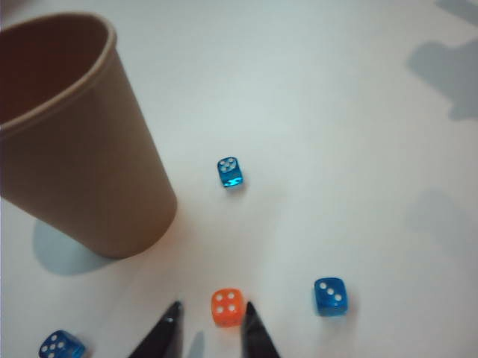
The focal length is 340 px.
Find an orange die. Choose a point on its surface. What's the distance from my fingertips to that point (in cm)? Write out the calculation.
Where the fingertips would meet: at (212, 315), depth ≈ 9.5 cm
Orange die: at (227, 307), depth ≈ 13.4 cm
Ahead = object depth − fingertip depth = 13.4 − 9.5 = 3.9 cm
Right of the fingertips ≈ 0.2 cm
Down from the fingertips ≈ 1.2 cm
Distance = √(ahead² + right² + down²) = √(3.9² + 0.2² + 1.2²) = 4.1 cm
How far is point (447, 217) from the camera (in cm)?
15.3
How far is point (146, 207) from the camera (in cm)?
15.4
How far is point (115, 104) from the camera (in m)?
0.117
